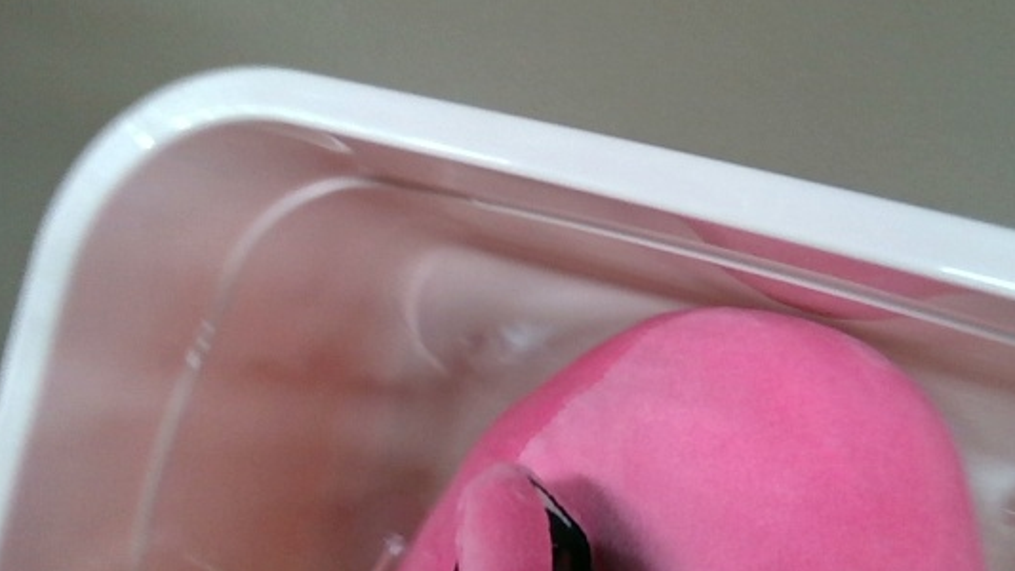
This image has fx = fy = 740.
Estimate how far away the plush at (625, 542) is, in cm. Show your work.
Actual size ≈ 14.1 cm
Opposite edges: (412, 542), (979, 542)
Apparent size = 979 − 412 = 567 px
Depth = focal length × actual size / apparent size = 740 × 14.1 / 567 = 18.4 cm
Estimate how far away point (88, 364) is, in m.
0.179
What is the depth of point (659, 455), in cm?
18.2
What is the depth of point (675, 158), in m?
0.135
